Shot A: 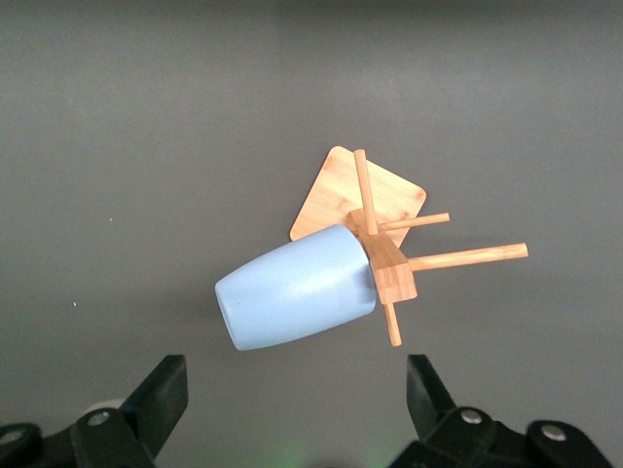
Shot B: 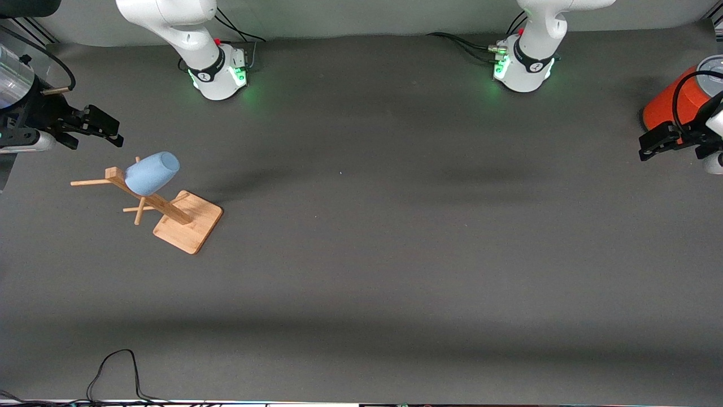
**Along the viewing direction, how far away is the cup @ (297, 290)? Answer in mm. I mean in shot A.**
approximately 272 millimeters

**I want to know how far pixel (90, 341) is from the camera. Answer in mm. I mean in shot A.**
approximately 635 millimeters

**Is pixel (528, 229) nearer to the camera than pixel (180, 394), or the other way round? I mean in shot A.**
pixel (180, 394)

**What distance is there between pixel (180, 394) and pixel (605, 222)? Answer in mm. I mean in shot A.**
approximately 668 millimeters

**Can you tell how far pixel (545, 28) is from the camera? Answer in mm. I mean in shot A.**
approximately 536 millimeters

